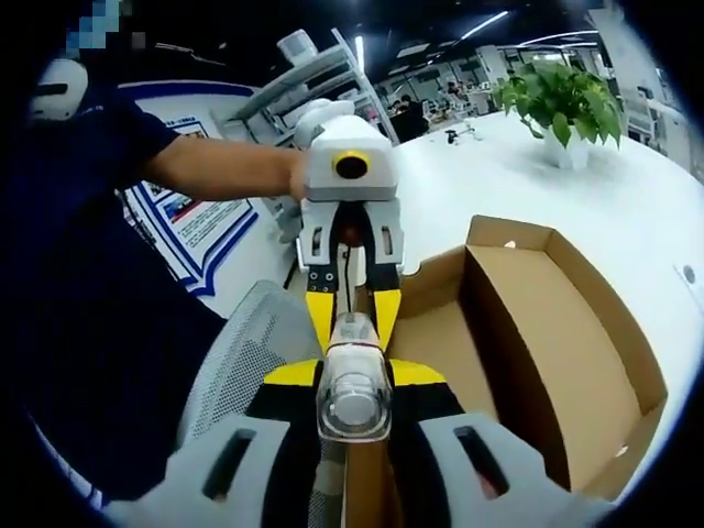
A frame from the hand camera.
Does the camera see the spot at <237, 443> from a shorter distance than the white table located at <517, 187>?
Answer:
Yes.
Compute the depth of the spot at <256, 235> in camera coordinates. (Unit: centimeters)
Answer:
206.5 cm.
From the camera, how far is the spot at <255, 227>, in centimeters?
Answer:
207.7 cm.
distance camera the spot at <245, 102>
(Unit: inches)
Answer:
70.0 in.
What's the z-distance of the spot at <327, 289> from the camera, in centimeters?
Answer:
16.6 cm.
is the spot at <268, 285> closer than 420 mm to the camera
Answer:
Yes.
